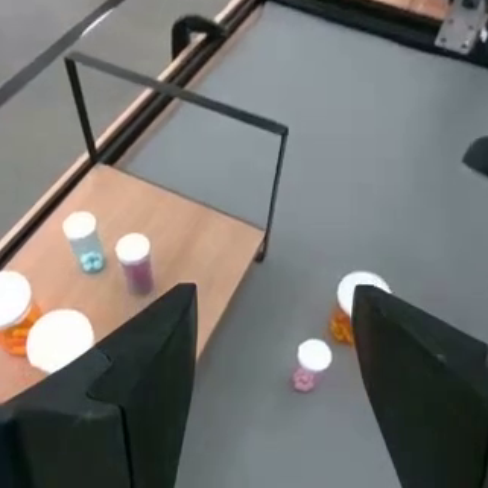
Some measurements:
> If the white cap at [61, 335] were shoved to the right across the picture, would it head toward the edge or the middle?
the middle
> To have a horizontal scan of the image reach the white cap at [61, 335] only after the small pink bottle at [313, 353], should it begin at the left or right edge?
right
